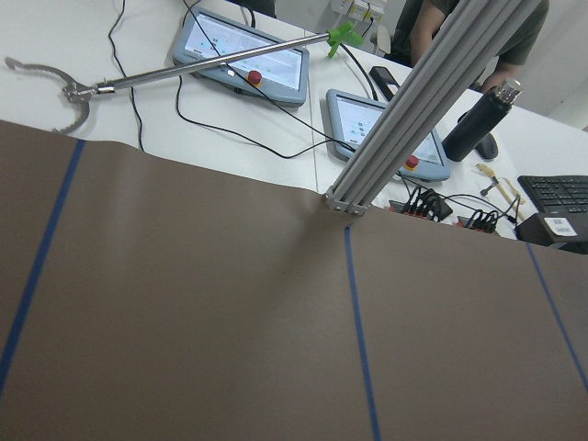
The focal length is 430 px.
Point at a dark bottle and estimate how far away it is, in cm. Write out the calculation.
Position in the image: (494, 103)
Edge pixels: (471, 108), (492, 128)
Span in pixels = √((492 − 471)² + (128 − 108)²) = 29 px
True span ≈ 6.7 cm
Depth = focal length × true span / span in pixels = 430 × 6.7 / 29 = 99.3 cm
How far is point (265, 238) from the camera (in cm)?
60.7
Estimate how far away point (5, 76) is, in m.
0.726
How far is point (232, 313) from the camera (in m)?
0.525
